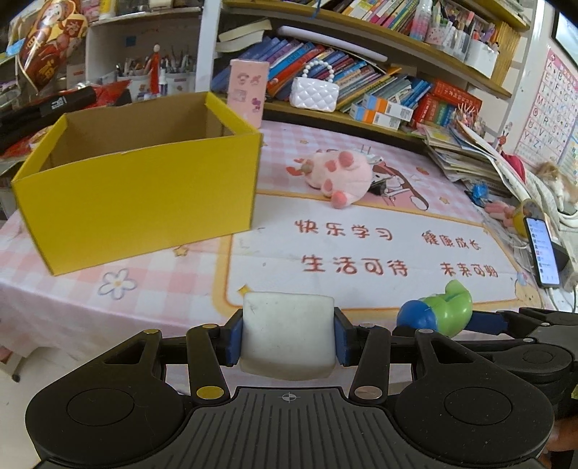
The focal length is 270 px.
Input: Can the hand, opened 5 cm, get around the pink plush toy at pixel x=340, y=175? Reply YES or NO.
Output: NO
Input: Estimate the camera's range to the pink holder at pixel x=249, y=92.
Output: 50 cm
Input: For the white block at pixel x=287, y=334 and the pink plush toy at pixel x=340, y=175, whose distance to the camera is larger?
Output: The pink plush toy
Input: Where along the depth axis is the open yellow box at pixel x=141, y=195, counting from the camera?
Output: 21 cm
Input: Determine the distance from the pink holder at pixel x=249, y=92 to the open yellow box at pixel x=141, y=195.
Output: 41 cm
